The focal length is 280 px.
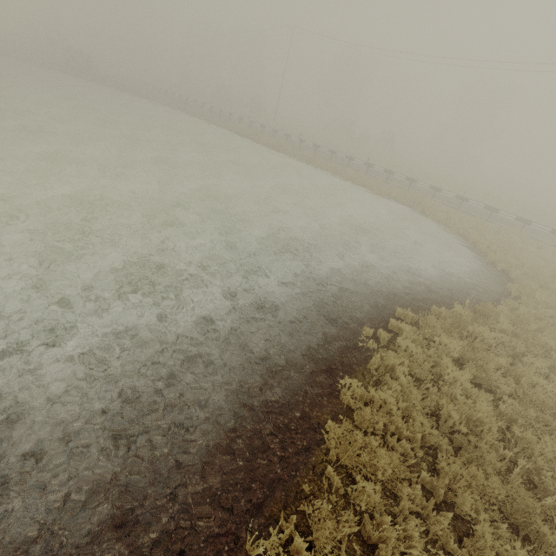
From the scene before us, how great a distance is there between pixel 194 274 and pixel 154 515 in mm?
5389

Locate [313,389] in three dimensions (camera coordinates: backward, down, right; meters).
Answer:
(-5.35, 2.15, 0.68)

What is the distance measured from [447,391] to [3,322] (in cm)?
883

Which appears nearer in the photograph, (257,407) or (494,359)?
(257,407)

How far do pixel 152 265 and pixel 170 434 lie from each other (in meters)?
4.91

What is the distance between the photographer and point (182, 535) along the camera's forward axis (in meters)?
3.29

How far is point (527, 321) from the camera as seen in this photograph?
8.94 m

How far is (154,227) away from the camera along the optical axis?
384 inches

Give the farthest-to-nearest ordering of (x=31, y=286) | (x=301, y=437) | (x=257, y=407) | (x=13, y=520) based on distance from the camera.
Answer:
1. (x=31, y=286)
2. (x=257, y=407)
3. (x=301, y=437)
4. (x=13, y=520)

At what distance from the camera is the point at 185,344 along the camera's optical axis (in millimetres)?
5676

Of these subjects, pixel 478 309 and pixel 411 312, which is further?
pixel 478 309

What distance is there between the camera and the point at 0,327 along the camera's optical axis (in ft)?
17.1

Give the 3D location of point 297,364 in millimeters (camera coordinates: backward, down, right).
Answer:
(-5781, 1798, 406)

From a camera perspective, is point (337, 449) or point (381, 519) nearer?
point (381, 519)

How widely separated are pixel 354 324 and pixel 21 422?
6.63 meters

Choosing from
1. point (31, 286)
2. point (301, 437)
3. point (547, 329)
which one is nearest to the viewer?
point (301, 437)

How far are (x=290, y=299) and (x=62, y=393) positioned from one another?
16.9 feet

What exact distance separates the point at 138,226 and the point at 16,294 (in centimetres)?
429

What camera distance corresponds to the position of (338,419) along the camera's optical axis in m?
4.93

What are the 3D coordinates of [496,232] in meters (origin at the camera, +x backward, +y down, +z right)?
(-17.55, -2.88, 13.79)

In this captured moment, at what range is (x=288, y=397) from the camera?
16.7 feet

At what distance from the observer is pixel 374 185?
21797 millimetres
